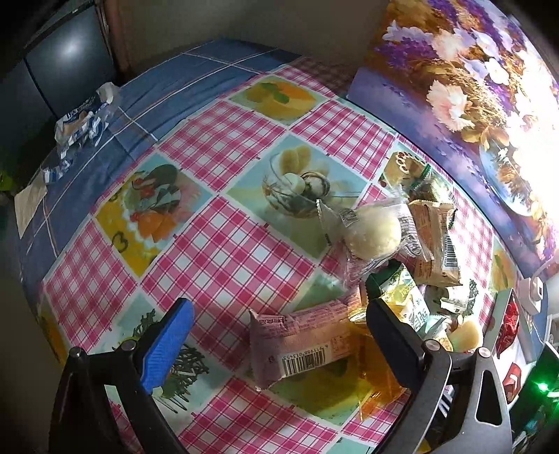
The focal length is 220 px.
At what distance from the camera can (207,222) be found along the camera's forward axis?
0.204 metres

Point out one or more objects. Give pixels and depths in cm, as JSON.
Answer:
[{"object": "pink snack packet", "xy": [300, 344], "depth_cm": 14.1}, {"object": "green-white biscuit pack", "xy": [409, 297], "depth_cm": 16.9}]

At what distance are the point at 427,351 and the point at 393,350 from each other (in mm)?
18

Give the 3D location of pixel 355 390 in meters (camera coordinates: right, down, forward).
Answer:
(0.073, 0.145, 0.159)

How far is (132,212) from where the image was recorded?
0.202 m

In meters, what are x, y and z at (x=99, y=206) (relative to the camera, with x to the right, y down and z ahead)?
(-0.228, -0.043, 0.200)

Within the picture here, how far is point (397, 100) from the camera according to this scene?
246mm

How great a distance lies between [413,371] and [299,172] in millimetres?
217

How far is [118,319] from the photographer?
16.2 cm

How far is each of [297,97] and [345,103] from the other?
0.081m

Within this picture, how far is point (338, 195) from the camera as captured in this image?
0.227m

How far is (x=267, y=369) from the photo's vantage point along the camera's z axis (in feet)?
0.463

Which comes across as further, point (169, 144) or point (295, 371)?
point (169, 144)

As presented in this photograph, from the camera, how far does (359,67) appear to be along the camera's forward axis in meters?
0.243

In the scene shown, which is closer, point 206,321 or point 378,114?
point 206,321

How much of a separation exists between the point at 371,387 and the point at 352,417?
3.7 centimetres

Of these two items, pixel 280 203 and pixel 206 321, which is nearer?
pixel 206 321

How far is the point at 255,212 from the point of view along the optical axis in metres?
0.212
